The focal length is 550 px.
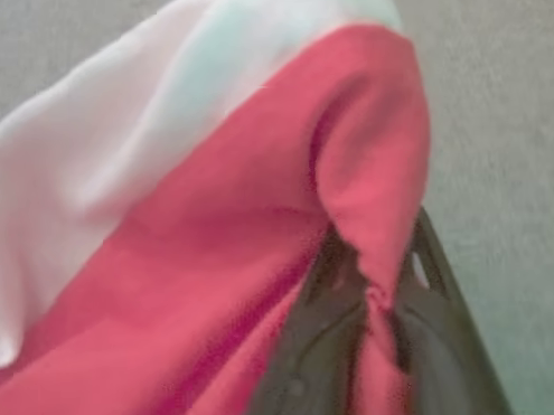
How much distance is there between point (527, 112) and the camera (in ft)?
0.670

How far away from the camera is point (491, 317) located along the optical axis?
0.536 ft

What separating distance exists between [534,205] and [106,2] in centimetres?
20.3

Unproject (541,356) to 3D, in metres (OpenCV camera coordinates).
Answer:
(0.078, 0.045, 0.156)

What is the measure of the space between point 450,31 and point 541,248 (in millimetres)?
110

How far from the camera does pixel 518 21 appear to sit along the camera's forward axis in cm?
23.4

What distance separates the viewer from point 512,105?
206mm

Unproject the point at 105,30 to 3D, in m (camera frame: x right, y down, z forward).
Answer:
(-0.072, -0.075, 0.245)

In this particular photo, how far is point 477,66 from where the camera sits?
0.717ft

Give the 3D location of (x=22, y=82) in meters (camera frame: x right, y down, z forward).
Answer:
(-0.097, -0.049, 0.229)

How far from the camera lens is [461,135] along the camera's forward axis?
199 millimetres

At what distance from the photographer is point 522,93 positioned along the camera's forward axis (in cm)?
21.0

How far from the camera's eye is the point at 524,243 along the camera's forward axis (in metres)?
0.175

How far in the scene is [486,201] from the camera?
0.602 ft
